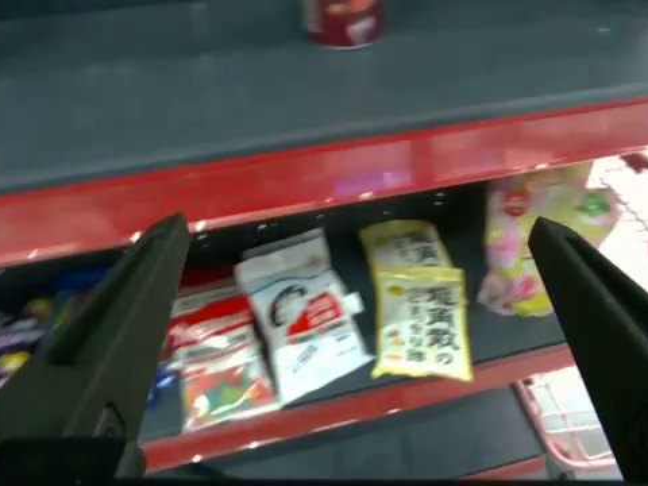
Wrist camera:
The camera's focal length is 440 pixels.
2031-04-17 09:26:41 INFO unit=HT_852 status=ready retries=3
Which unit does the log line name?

HT_852

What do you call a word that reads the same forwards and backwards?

A palindrome

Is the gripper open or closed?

The gripper is open.

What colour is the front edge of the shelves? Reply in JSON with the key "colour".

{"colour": "red"}

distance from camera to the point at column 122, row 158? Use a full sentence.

The camera is separated from the point at column 122, row 158 by 10.7 inches.

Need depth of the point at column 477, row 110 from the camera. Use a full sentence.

In camera coordinates, the point at column 477, row 110 has a depth of 11.6 inches.

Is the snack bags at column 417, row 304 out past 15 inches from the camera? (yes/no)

Yes.

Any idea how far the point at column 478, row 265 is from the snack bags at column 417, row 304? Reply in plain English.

Straight-line distance, the point at column 478, row 265 to the snack bags at column 417, row 304: 6.0 inches.

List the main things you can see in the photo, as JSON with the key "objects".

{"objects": ["shelves", "snack bags", "can", "gripper fingers", "wire basket"]}

